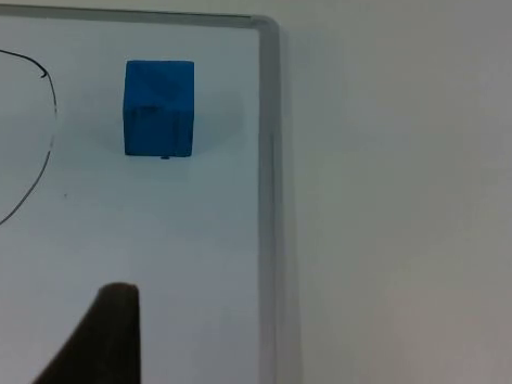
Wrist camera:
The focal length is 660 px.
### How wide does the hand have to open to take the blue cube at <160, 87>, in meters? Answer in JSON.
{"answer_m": 0.048}

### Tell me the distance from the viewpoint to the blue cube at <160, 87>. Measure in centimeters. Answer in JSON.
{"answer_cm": 45.7}

